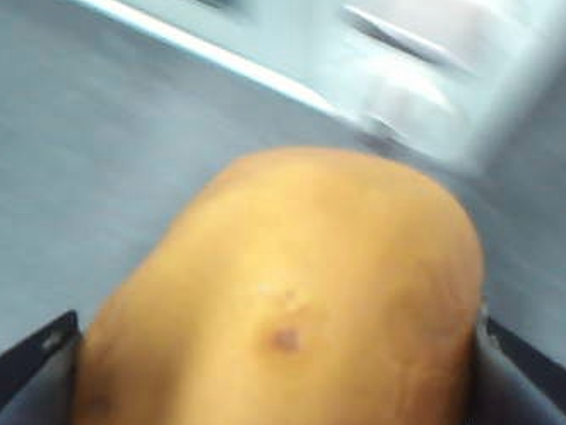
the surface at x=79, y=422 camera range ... 4.4 in
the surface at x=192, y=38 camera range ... 13.1 in
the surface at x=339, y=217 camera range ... 4.3 in
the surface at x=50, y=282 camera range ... 13.4 in
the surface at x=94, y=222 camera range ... 13.6 in
